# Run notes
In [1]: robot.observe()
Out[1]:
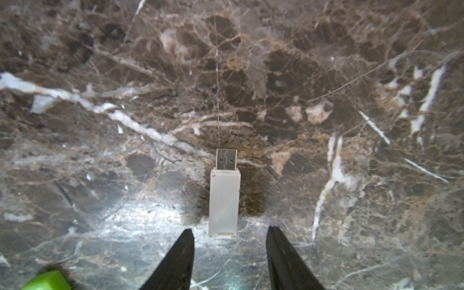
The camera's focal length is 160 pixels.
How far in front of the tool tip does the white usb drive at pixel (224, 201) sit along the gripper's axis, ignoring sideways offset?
The white usb drive at pixel (224, 201): 10 mm.

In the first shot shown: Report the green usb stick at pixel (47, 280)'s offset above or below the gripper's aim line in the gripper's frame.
Jog 28 mm down.

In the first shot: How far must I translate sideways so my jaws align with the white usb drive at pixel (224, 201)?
5 mm left to line up with the white usb drive at pixel (224, 201).

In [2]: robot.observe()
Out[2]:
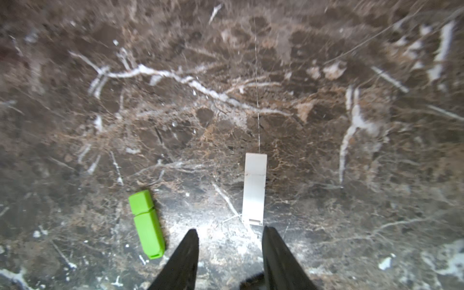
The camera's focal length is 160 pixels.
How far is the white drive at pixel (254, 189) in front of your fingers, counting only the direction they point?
Roughly 43 mm ahead of the tips.

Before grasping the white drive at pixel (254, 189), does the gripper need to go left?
no

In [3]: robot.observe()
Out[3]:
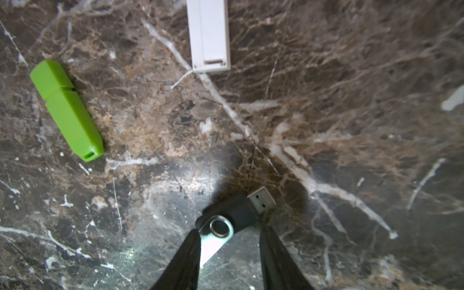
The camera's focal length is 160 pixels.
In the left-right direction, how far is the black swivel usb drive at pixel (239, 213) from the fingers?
4 mm right, more or less.

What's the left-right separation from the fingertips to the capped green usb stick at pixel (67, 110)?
103 mm left, roughly.

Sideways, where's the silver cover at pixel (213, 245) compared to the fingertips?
About 11 mm left, I think.

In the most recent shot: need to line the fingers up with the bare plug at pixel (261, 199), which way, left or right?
Right, that's it.

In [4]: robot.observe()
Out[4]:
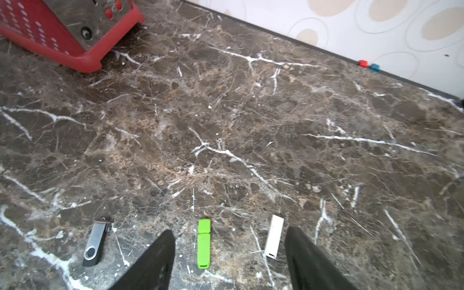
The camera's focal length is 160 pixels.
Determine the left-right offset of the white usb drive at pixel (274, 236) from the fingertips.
Roughly 66 mm right for the white usb drive at pixel (274, 236).

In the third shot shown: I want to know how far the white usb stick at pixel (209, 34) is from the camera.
I'd estimate 75 mm.

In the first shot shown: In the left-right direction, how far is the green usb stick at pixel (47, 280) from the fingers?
Probably 114 mm left.

